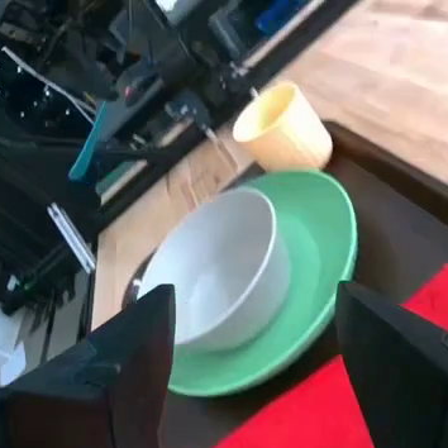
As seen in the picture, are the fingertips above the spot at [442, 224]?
no
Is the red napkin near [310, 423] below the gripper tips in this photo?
yes
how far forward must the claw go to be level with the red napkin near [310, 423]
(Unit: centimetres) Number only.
12.0
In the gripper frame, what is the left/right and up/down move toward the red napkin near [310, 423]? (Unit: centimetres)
right by 5.5, down by 16.9
